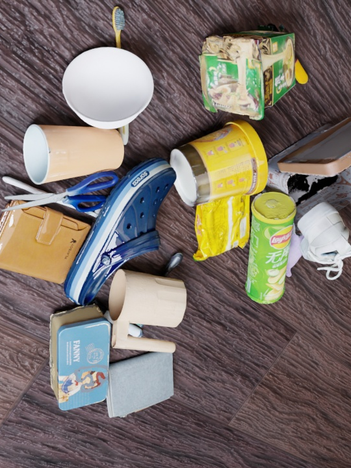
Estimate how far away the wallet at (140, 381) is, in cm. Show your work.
Edge pixels: (107, 384), (173, 384)
True span across the line of sight ≈ 11.8 cm
Span in pixels = 173 − 107 = 66 px
Focal length ≈ 600 px
Depth = focal length × true span / span in pixels = 600 × 11.8 / 66 = 107.3 cm
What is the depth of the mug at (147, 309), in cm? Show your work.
Edge pixels: (148, 274), (148, 351)
True span across the line of sight ≈ 12.3 cm
Span in pixels = 351 − 274 = 77 px
Depth = focal length × true span / span in pixels = 600 × 12.3 / 77 = 95.8 cm
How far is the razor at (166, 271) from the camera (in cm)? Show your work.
Edge pixels: (180, 252), (137, 325)
True span across the line of sight ≈ 14.4 cm
Span in pixels = √((180 − 137)² + (325 − 252)²) = 85 px
Depth = focal length × true span / span in pixels = 600 × 14.4 / 85 = 101.6 cm
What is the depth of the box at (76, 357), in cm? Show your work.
Edge pixels: (80, 306), (80, 407)
True span across the line of sight ≈ 16.1 cm
Span in pixels = 407 − 306 = 101 px
Depth = focal length × true span / span in pixels = 600 × 16.1 / 101 = 95.6 cm
